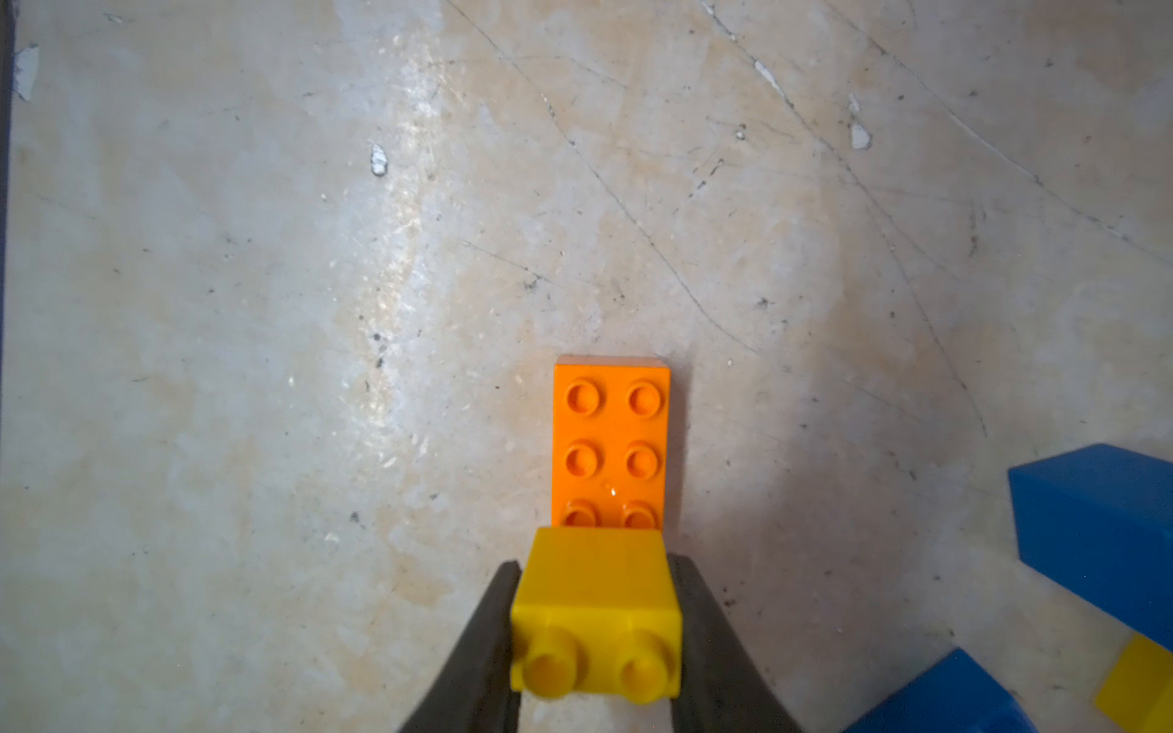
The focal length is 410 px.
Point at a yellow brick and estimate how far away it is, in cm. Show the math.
Position in the image: (596, 609)
Edges: (511, 610), (681, 618)
Size in pixels = √((681 − 511)² + (618 − 610)²) = 170 px
Actual size ≈ 3.2 cm
Depth = focal length × actual size ÷ size in pixels = 410 × 3.2 ÷ 170 = 7.7 cm
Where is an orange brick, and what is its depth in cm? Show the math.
Position in the image: (608, 390)
Edges: (553, 440), (666, 443)
Size in pixels = √((666 − 553)² + (443 − 440)²) = 113 px
Actual size ≈ 3.1 cm
Depth = focal length × actual size ÷ size in pixels = 410 × 3.1 ÷ 113 = 11.2 cm
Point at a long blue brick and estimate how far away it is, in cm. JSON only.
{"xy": [1073, 525], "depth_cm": 11.8}
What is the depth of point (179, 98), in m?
0.12
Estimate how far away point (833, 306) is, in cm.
13.0
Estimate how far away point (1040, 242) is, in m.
0.13
